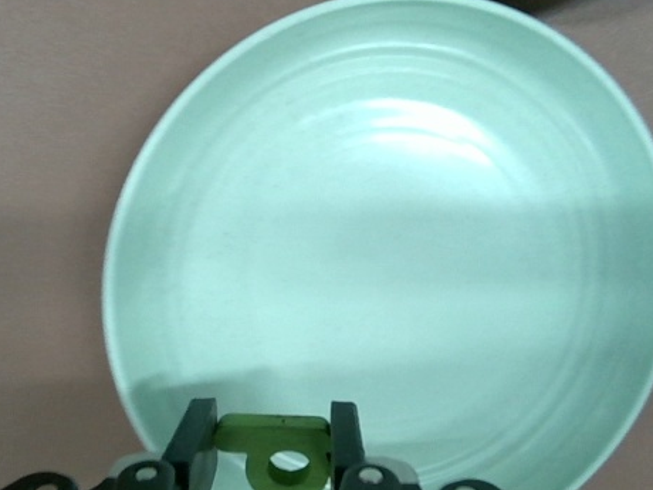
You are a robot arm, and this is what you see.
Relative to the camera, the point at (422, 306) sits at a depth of 21.0 centimetres.
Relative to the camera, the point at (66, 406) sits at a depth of 19.8 centimetres.
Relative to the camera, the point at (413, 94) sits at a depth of 19.4 centimetres.
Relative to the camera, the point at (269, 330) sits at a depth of 20.1 centimetres.
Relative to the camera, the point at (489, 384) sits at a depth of 22.0 centimetres.
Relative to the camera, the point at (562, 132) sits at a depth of 20.1 centimetres.
